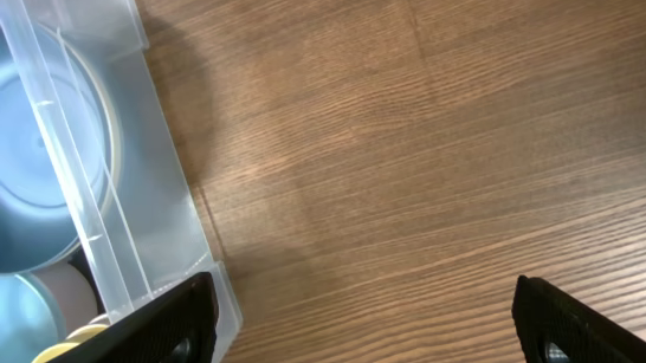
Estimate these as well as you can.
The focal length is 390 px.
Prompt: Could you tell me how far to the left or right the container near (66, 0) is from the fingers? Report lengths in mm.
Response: The lateral shift required before the jaws line up with the container near (66, 0) is 212 millimetres to the left.

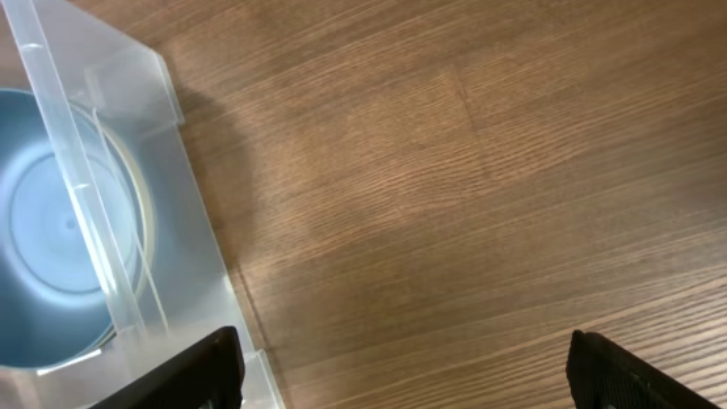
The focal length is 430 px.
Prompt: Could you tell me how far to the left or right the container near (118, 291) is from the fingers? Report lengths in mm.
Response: The lateral shift required before the jaws line up with the container near (118, 291) is 162 millimetres to the left.

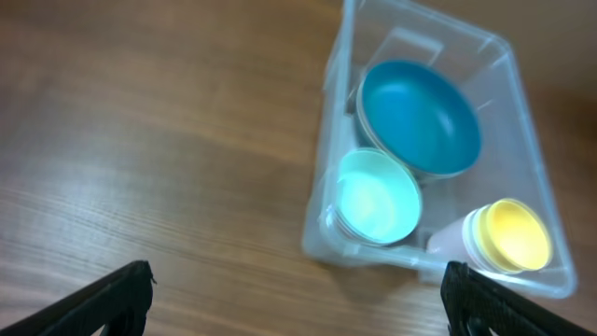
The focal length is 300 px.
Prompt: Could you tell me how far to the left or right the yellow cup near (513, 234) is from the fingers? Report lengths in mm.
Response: The lateral shift required before the jaws line up with the yellow cup near (513, 234) is 229 millimetres to the right.

